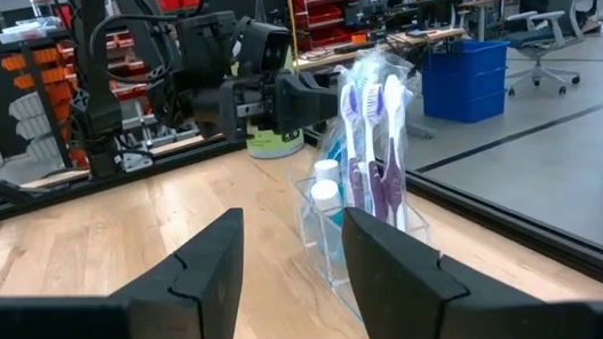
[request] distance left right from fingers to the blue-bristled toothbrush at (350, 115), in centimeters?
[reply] Right 6.2 cm
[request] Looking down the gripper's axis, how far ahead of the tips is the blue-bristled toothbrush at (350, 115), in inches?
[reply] 7.3 in
